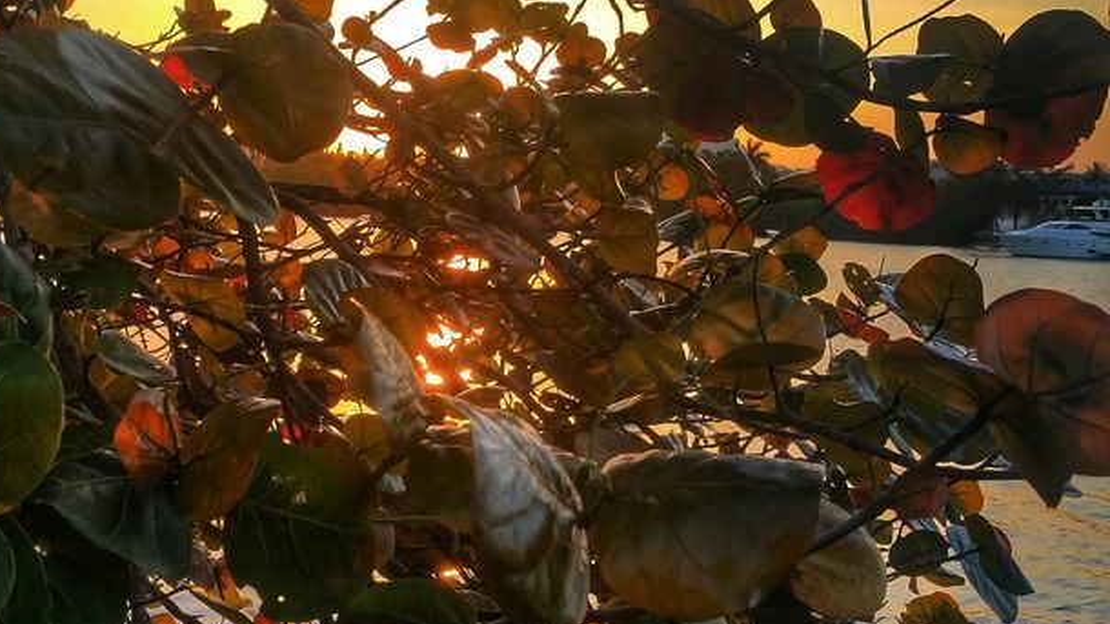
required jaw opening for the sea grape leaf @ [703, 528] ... 0.12 meters
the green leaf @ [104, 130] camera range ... 0.94 meters
